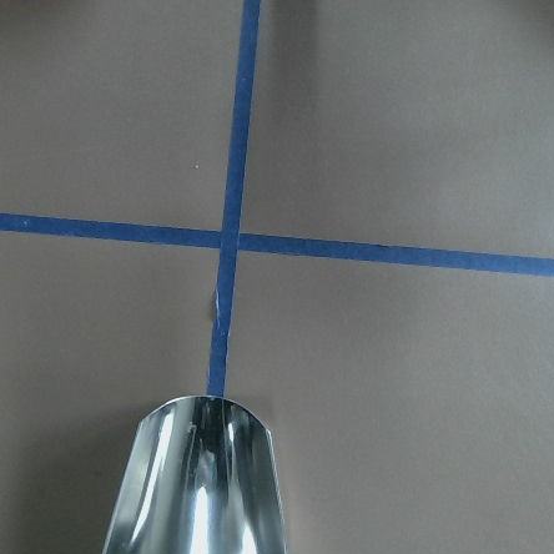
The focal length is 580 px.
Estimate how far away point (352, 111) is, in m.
0.336
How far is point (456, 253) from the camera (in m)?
0.331
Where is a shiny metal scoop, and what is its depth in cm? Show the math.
Position in the image: (196, 530)
Edges: (119, 497), (278, 497)
Apparent size = 278 − 119 = 159 px
Physical size ≈ 8.5 cm
Depth = focal length × physical size ÷ apparent size = 580 × 8.5 ÷ 159 = 31.0 cm
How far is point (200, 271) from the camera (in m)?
0.332
